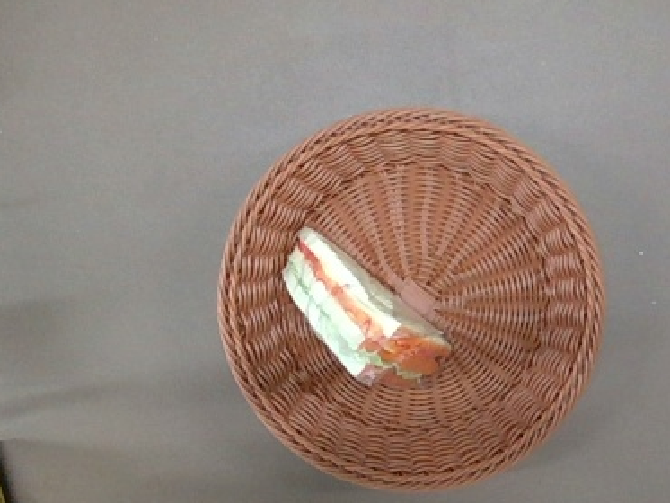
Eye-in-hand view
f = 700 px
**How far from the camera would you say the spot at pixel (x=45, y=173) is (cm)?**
That's 61.4 centimeters.

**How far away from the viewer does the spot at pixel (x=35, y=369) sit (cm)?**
I'd say 62.6 centimeters.

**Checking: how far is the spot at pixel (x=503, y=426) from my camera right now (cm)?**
Roughly 54.2 centimeters.

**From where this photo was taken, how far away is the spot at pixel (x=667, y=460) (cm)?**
It's about 55.8 centimeters away.

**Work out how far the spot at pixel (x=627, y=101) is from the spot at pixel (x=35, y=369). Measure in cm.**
About 54.4 centimeters apart.

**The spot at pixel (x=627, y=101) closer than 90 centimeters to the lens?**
yes

